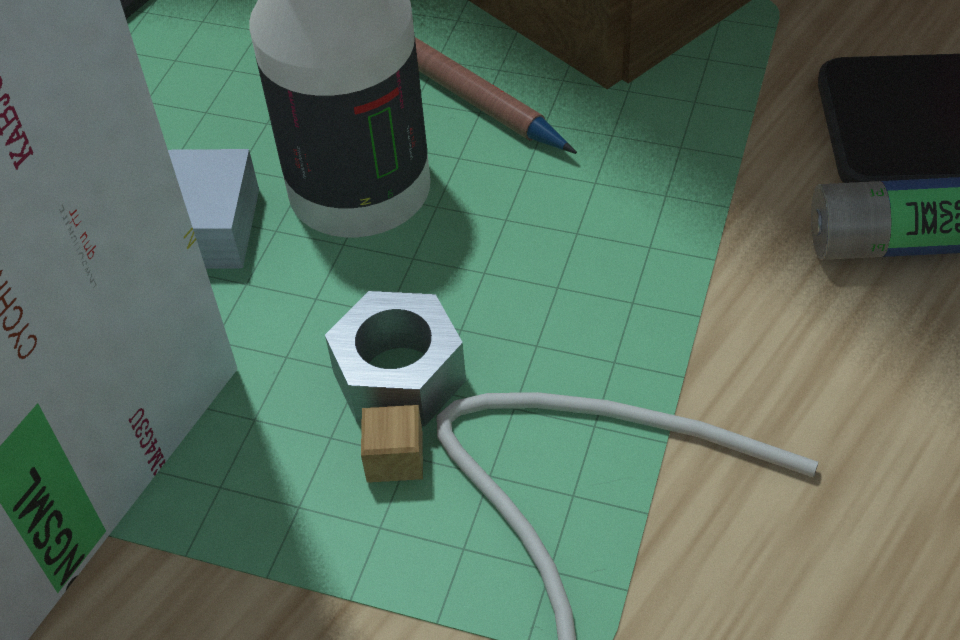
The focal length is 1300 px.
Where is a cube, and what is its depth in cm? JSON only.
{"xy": [392, 443], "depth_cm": 39.0}
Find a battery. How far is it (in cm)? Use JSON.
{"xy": [886, 218], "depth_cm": 43.2}
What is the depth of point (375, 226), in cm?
46.6
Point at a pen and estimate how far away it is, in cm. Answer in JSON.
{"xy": [487, 97], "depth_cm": 49.9}
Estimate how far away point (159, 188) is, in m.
0.358
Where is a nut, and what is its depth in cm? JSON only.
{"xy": [390, 331], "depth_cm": 42.8}
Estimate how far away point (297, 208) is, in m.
0.472
